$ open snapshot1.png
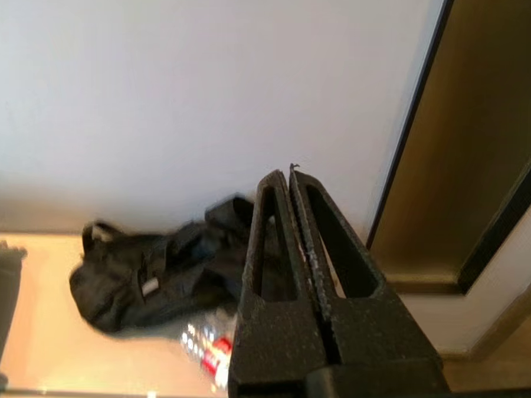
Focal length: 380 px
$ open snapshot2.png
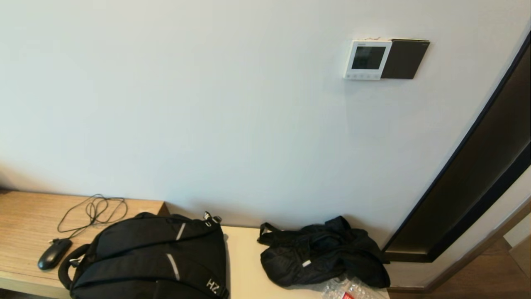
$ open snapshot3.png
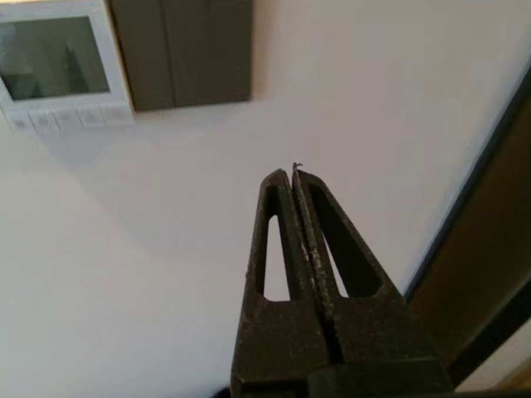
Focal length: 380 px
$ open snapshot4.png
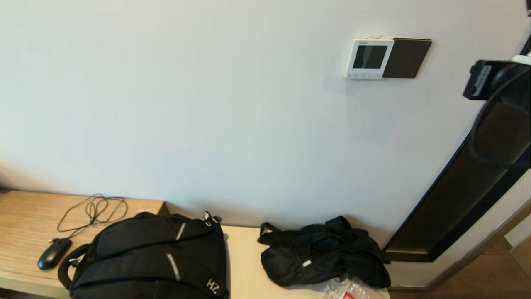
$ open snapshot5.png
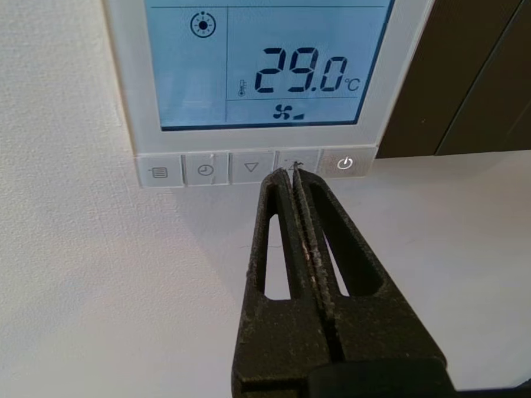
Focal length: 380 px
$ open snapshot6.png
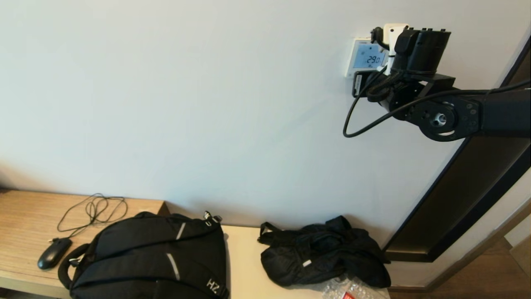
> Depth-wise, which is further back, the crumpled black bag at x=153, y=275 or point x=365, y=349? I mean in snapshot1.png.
The crumpled black bag at x=153, y=275 is the farther one.
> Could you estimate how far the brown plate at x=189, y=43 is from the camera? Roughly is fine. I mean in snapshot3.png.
I'd say 231 mm.
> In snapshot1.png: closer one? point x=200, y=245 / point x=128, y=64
The closer one is point x=128, y=64.
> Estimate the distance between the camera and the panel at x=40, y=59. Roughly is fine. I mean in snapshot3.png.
I'd estimate 213 mm.
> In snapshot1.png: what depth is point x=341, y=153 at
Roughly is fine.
678 mm.
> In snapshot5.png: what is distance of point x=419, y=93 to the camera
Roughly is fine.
132 mm or so.
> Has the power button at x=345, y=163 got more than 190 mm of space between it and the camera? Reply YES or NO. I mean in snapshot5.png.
NO
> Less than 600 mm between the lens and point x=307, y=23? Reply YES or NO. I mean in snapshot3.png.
YES
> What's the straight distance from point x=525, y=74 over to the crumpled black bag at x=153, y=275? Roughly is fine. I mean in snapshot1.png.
That's roughly 668 mm.
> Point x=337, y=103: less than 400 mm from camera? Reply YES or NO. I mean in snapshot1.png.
NO
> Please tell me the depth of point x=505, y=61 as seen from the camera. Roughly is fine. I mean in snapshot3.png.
310 mm from the camera.
